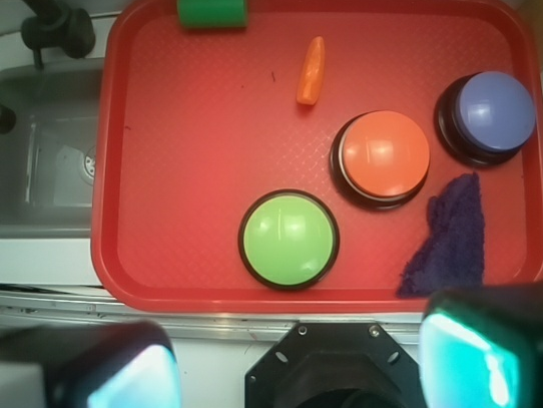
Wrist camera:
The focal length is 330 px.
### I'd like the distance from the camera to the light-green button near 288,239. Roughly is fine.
Approximately 0.26 metres.

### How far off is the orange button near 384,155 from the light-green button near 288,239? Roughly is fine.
Approximately 0.10 metres.

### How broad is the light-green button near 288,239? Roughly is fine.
Approximately 0.08 metres.

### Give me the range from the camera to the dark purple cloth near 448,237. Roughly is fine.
Approximately 0.27 metres.

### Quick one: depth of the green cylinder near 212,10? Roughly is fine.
Approximately 0.29 metres.

